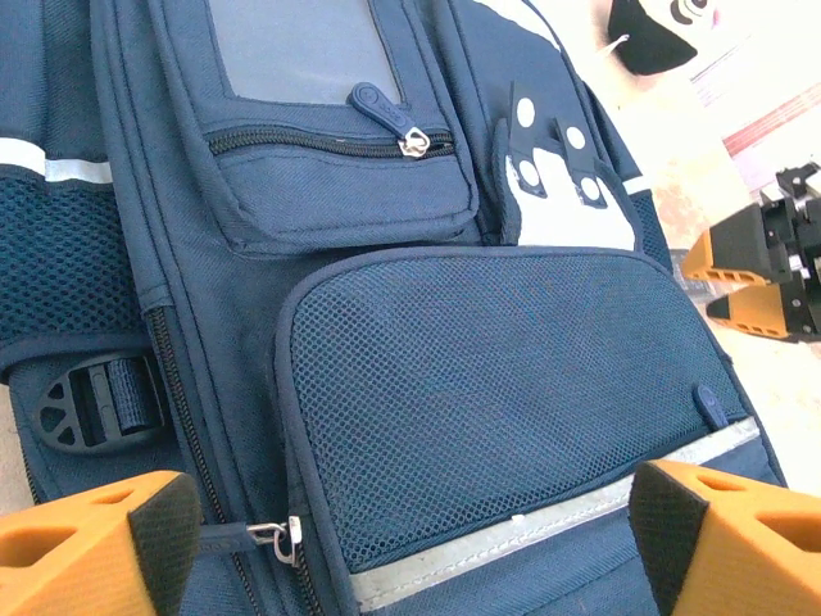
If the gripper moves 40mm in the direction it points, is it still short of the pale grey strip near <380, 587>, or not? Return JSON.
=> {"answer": false}
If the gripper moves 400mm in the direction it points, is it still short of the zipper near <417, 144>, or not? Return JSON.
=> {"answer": false}
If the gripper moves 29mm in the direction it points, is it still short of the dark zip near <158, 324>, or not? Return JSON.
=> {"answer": true}
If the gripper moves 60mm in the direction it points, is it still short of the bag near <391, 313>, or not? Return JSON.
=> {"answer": true}
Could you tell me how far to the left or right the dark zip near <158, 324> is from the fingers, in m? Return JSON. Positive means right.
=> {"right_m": -0.080}
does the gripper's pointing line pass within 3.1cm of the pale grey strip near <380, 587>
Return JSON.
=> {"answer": false}
